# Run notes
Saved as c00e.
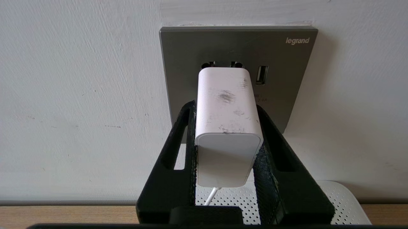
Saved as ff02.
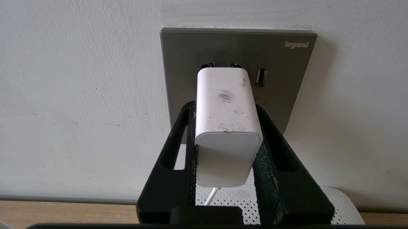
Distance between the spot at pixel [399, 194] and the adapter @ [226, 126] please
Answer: 24.7 cm.
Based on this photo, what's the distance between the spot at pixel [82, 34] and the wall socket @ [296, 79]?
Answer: 14.5 cm.
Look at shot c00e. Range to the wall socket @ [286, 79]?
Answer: 13.9 cm.
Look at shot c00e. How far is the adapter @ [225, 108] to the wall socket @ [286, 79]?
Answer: 6.2 cm.
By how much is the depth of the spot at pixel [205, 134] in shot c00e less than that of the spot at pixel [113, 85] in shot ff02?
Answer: 6.7 cm.
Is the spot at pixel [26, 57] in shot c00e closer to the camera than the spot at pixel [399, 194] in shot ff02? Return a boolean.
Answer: True
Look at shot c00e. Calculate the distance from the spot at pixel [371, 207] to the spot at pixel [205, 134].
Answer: 25.4 cm.
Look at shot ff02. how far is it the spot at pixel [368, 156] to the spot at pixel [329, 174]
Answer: 3.8 cm.
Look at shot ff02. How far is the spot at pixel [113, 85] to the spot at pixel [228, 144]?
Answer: 10.9 cm.
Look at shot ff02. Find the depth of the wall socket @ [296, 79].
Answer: 13.7 cm.
